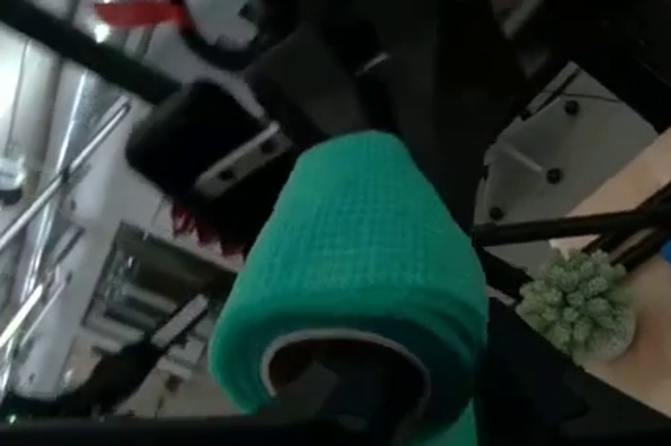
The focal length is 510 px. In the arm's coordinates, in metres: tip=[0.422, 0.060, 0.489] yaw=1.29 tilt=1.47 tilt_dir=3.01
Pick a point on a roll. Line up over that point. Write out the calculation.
Roll: pixel (351, 274)
Where the gripper would land: (436, 316)
Gap right in the picture ≈ 0.010 m (measured in the arm's xy plane; from this camera angle, the point appears left of the landing spot)
Gap up in the picture ≈ -0.015 m (measured in the arm's xy plane; from this camera angle, the point appears above the landing spot)
Picture right, in the arm's axes = (cos(yaw), sin(yaw)) = (cos(1.29), sin(1.29)) = (0.277, 0.961)
Picture up, in the arm's axes = (-sin(yaw), cos(yaw)) = (-0.961, 0.277)
Move = gap right × picture right + gap up × picture up = 0.010 × (0.277, 0.961) + (-0.015) × (-0.961, 0.277) = (0.017, 0.005) m
Goal = tip + move = (0.422, 0.060) + (0.017, 0.005) = (0.439, 0.065) m
Distance to move = √(0.017² + 0.005²) = 0.018 m
Lined up already (within 0.02 m)? 0.018 < 0.02, so yes
